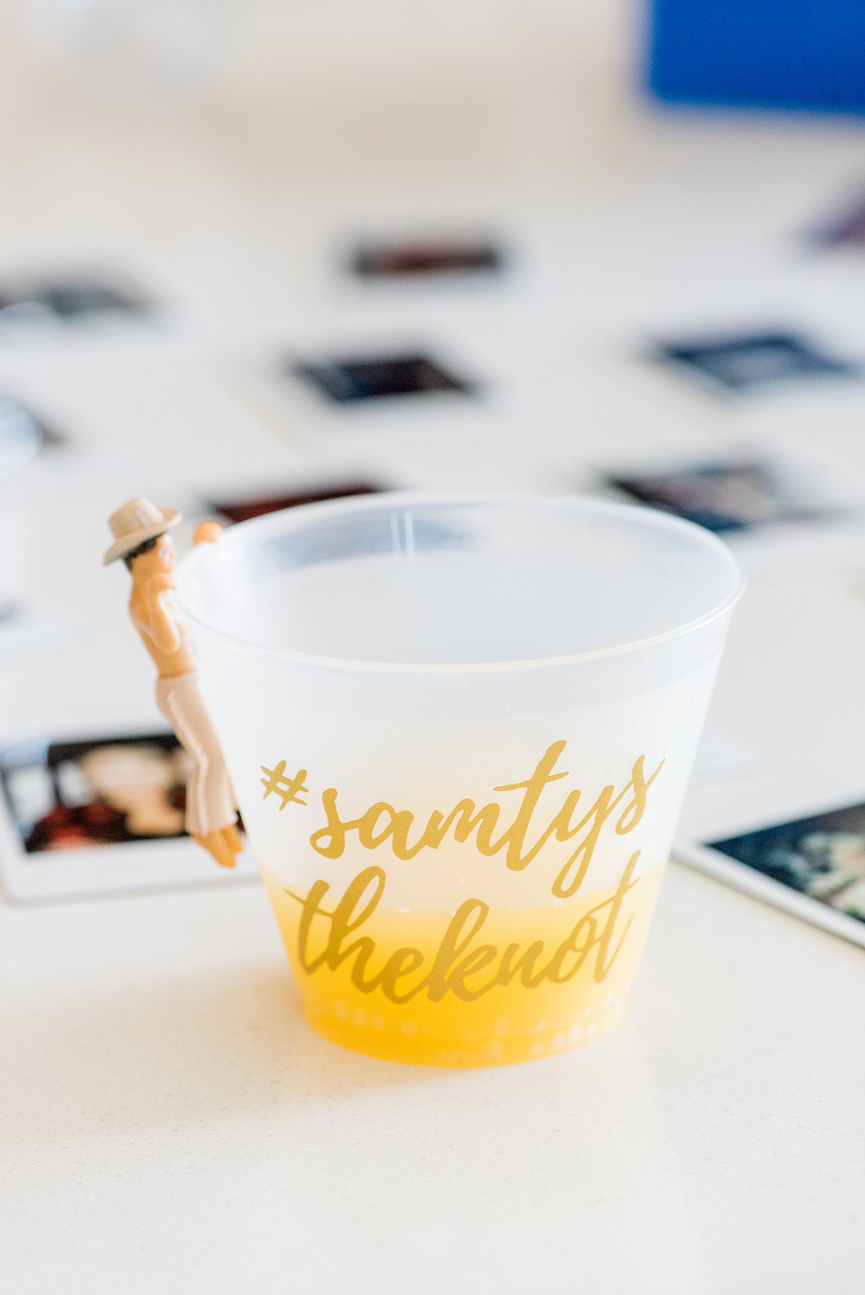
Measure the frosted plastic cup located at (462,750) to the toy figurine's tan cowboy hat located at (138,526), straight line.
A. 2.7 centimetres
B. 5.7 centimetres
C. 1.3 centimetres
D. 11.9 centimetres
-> B
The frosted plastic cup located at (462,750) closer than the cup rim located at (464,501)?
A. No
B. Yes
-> B
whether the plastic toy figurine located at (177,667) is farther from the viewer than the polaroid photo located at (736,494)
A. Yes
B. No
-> B
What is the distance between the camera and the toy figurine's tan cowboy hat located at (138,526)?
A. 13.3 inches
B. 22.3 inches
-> A
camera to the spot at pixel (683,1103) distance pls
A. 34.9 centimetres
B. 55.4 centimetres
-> A
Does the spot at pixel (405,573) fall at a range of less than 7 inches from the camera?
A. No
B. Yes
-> A
